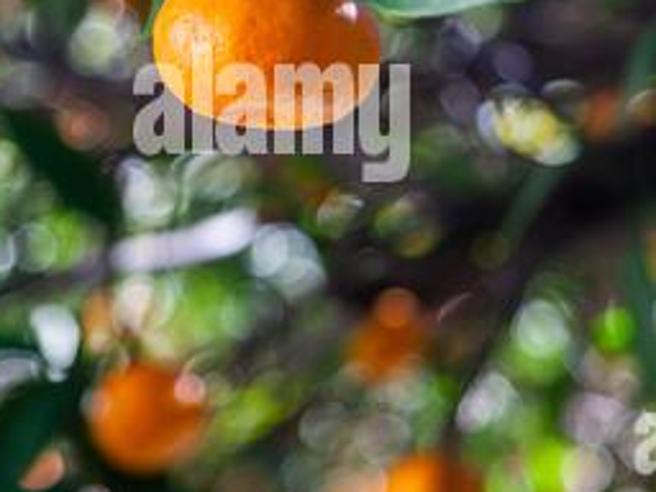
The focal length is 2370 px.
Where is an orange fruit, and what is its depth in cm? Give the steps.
Position in the image: (265, 44)
Edges: (155, 26), (377, 62)
Span in pixels = √((377 - 155)² + (62 - 26)²) = 225 px
True span ≈ 5.9 cm
Distance = focal length · true span / span in pixels = 2370 · 5.9 / 225 = 62.1 cm
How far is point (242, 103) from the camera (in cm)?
61.5
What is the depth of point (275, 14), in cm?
61.1
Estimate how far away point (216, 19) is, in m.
0.60
